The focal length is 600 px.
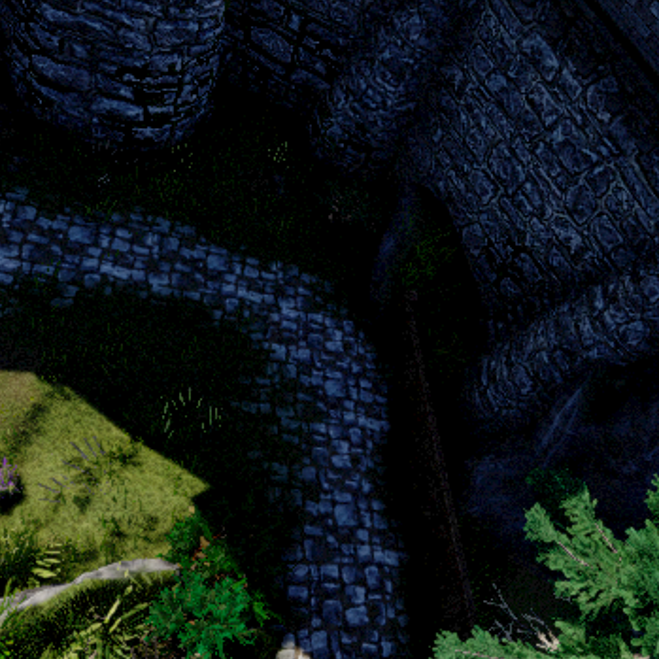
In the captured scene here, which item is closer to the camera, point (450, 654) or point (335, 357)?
point (450, 654)

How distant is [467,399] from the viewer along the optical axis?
1474 cm

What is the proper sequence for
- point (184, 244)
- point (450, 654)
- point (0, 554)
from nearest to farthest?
point (450, 654), point (0, 554), point (184, 244)

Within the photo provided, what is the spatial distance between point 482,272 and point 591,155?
4.45 m

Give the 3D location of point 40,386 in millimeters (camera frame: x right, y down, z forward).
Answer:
(-5005, 931, 11811)

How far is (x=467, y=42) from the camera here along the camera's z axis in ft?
43.6

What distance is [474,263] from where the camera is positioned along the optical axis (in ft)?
50.3

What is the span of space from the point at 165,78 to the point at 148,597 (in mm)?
10311

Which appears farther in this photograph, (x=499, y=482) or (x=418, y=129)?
(x=418, y=129)

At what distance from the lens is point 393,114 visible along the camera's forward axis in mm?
14986

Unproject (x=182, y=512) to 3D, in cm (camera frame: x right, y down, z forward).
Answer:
(-223, 285, 1038)

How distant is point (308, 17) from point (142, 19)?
14.7 ft

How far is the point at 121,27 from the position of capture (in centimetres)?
1235

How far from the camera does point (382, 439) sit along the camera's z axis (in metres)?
13.3

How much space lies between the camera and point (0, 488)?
10528 mm

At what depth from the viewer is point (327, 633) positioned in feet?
33.3

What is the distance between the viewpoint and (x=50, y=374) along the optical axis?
11945 mm

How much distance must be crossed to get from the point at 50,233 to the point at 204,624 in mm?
8596

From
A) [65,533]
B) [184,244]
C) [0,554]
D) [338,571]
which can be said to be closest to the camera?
[0,554]

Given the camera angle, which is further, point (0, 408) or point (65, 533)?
point (0, 408)

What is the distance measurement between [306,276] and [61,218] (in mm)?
5318

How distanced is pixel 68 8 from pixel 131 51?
1279 millimetres

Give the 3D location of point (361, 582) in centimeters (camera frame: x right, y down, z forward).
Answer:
(66, 435, 1099)
